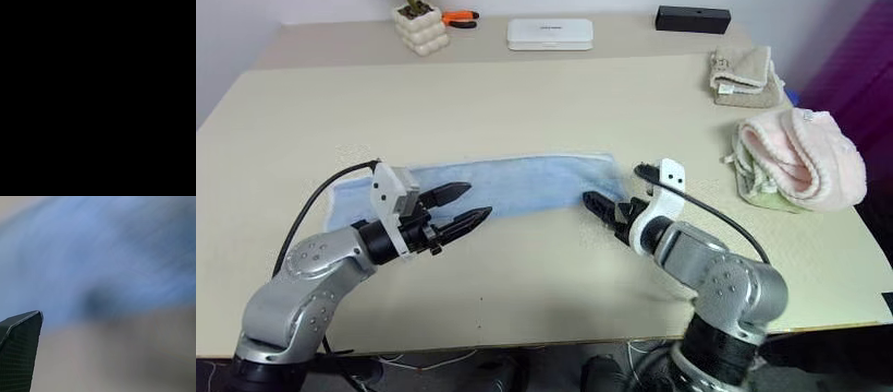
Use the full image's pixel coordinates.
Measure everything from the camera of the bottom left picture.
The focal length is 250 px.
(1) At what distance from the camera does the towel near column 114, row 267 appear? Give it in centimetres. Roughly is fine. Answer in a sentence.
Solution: I'd say 14 cm.
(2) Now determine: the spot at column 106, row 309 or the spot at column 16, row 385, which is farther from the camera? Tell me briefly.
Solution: Farther: the spot at column 106, row 309
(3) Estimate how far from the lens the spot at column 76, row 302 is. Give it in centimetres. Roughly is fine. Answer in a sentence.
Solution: I'd estimate 15 cm.
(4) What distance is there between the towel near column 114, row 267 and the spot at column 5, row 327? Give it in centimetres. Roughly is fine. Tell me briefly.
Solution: About 8 cm.
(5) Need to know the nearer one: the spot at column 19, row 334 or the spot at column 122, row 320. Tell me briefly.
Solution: The spot at column 19, row 334.
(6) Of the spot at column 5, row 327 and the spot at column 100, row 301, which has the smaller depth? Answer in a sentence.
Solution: It's the spot at column 5, row 327.
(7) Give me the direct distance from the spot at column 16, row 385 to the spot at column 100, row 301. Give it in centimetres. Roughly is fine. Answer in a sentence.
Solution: It comes to 7 cm.
